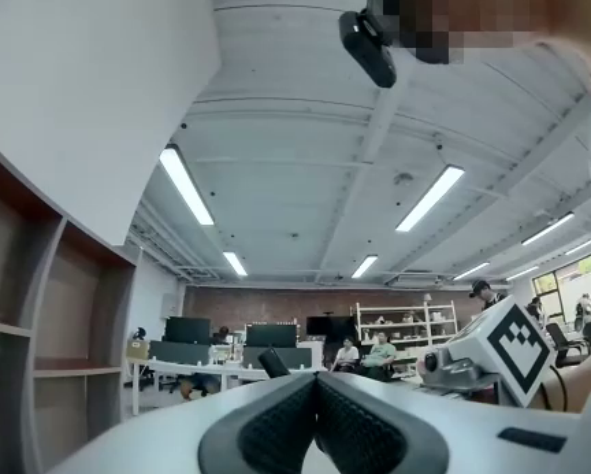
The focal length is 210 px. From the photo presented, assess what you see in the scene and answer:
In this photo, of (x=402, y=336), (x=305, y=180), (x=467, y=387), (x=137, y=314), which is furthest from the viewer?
(x=402, y=336)

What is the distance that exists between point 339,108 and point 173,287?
5.175 metres

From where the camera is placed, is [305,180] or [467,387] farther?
[305,180]

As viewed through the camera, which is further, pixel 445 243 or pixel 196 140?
pixel 445 243

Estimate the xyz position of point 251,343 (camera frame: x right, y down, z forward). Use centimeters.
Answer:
(-55.1, 123.7, 221.5)

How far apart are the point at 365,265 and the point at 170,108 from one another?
365.2 cm

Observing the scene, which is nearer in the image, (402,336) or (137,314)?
(137,314)

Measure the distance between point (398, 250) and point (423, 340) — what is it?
7.842ft

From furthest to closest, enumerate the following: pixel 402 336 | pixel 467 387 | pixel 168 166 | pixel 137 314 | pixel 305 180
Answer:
pixel 402 336 → pixel 137 314 → pixel 305 180 → pixel 168 166 → pixel 467 387

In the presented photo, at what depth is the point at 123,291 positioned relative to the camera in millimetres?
459

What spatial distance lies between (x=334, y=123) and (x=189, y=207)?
171.2 cm

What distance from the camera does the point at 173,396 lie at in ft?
8.926

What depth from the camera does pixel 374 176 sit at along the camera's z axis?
2346 millimetres

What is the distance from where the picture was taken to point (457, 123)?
1.578m

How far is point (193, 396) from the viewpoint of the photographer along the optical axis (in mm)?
2330

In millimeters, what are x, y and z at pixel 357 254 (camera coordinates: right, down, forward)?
(1310, 339, 4214)

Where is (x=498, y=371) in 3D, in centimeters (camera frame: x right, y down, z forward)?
(12.9, 8.0, 7.6)

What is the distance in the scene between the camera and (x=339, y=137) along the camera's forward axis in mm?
1950

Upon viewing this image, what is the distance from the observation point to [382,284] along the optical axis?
4.793 m

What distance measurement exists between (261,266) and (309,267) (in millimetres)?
1122

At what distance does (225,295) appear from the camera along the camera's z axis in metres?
4.645

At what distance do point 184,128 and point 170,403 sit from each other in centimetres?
380.7

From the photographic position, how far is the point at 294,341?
220.8 cm
